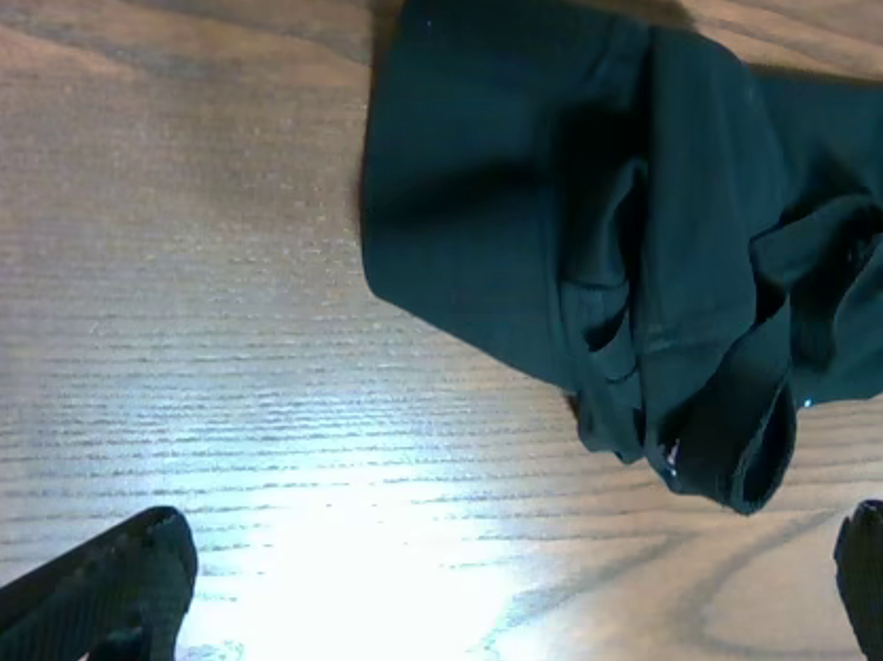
State the lateral offset of the black fabric near (731, 242) with respect to the gripper tips.
A. 0.067 metres to the left
B. 0.067 metres to the right
Answer:
B. 0.067 metres to the right
Does the TCP fall short of the black fabric near (731, 242) after 0.2 metres along its heading?
A. Yes
B. No
Answer:
B. No
